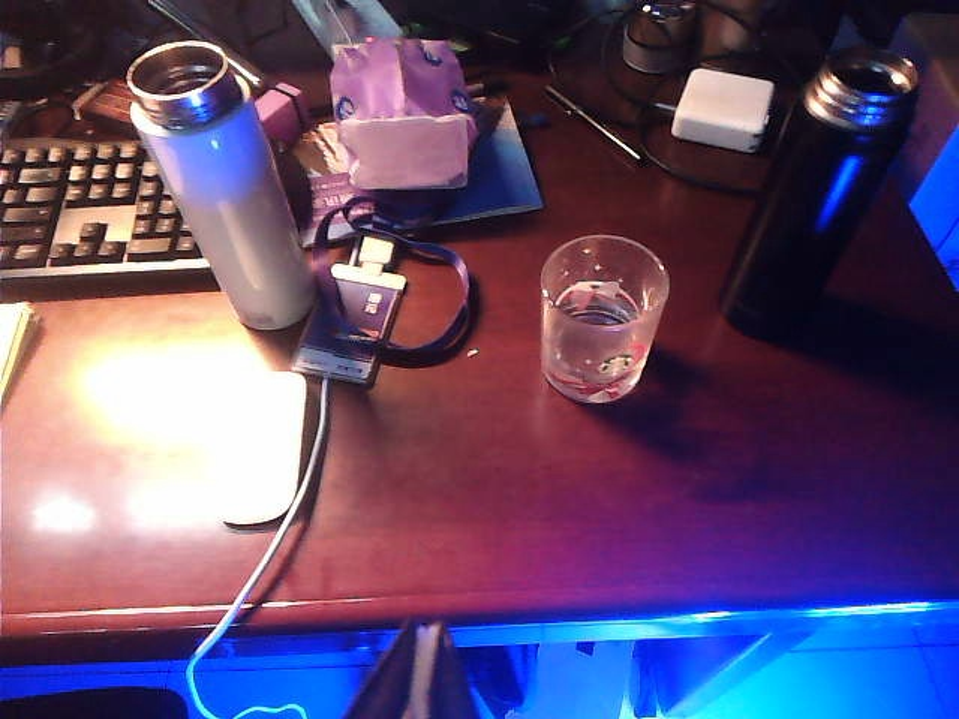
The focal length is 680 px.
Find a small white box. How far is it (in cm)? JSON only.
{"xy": [724, 105], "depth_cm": 61.9}
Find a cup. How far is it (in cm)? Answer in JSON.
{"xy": [604, 285], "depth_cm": 45.8}
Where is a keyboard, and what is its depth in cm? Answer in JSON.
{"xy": [87, 208], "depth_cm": 55.8}
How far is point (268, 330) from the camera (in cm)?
52.2
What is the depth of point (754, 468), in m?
0.448
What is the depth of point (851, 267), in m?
0.544
